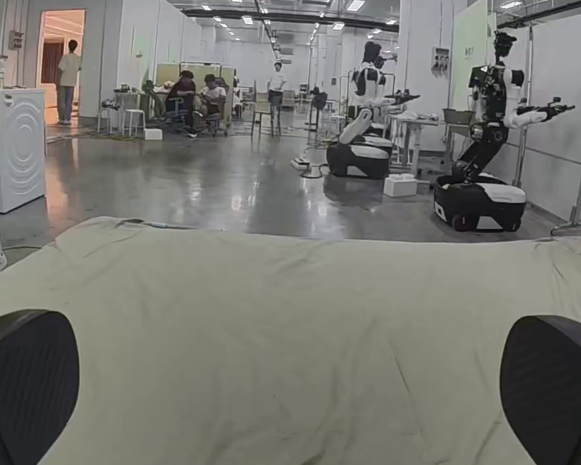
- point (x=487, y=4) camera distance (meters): 3.01
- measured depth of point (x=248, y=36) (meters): 7.23
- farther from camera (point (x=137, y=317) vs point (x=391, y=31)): point (x=391, y=31)
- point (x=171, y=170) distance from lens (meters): 4.11
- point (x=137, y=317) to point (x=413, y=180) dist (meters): 3.33
